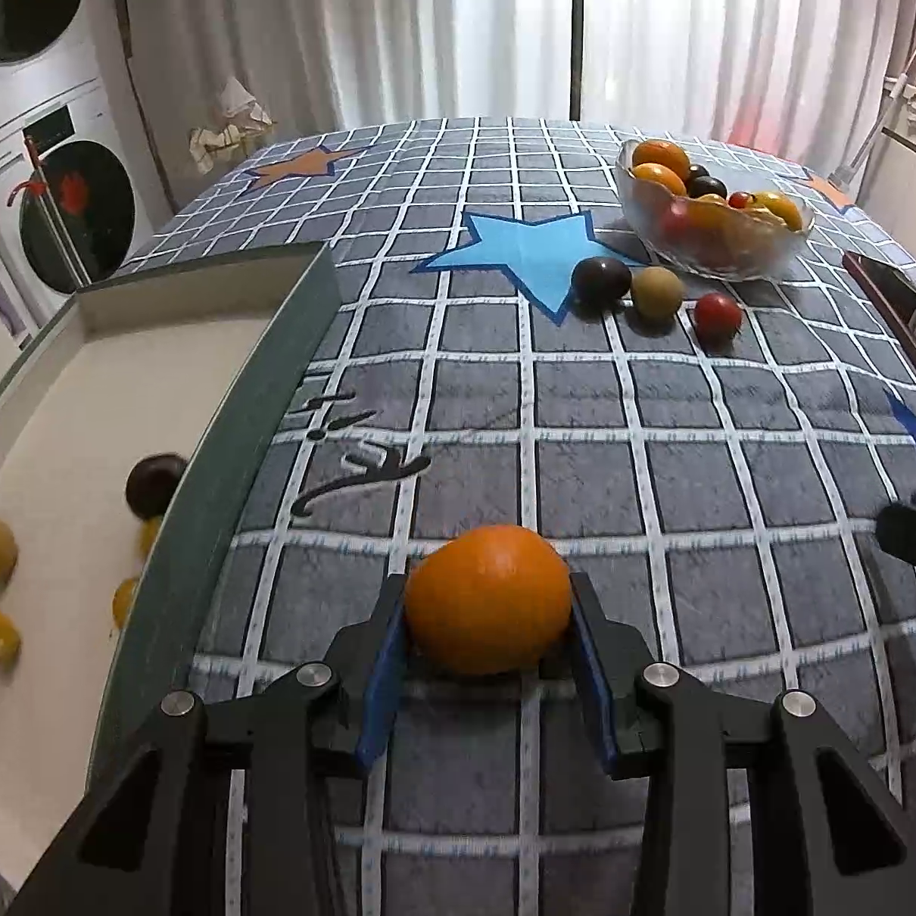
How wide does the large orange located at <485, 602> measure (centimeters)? The large orange located at <485, 602> is approximately 3.7 centimeters in width.
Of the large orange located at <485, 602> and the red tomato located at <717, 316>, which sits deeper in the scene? Between the red tomato located at <717, 316> and the large orange located at <485, 602>, the one that lies farther from the camera is the red tomato.
